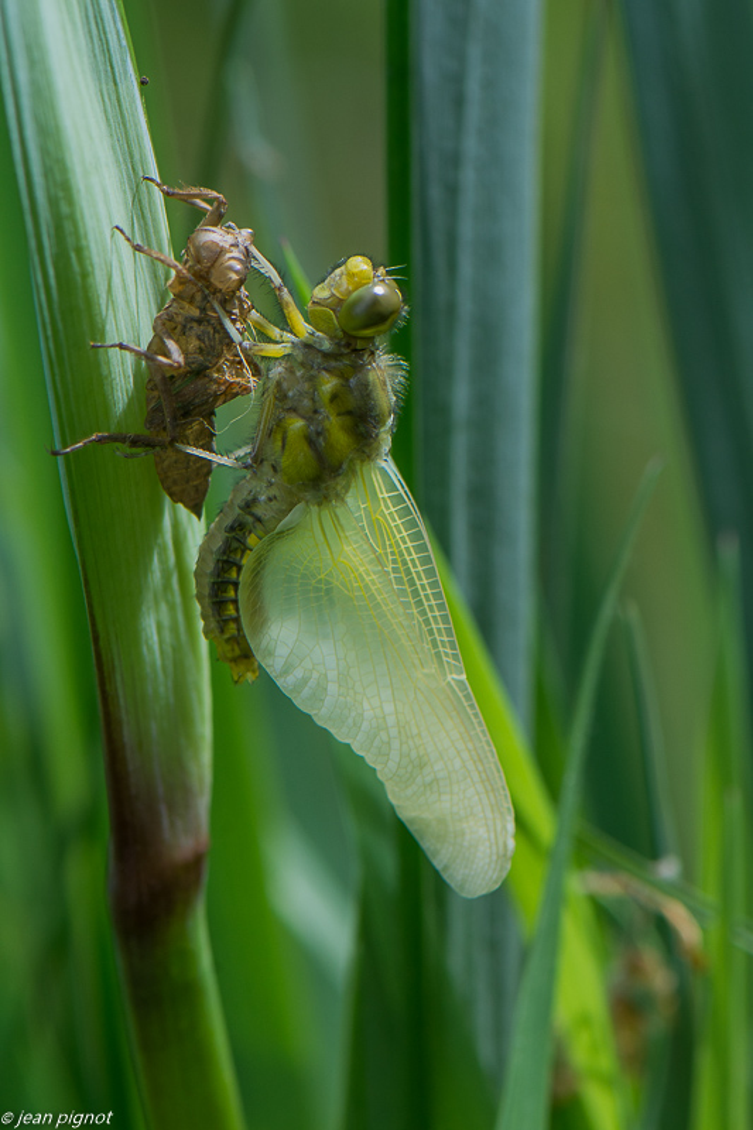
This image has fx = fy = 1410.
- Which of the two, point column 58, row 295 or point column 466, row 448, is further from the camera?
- Point column 466, row 448 is further away.
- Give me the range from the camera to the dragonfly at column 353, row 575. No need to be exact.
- It's roughly 9 centimeters from the lens.
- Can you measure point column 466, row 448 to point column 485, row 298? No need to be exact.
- Looks like 1 centimeter.
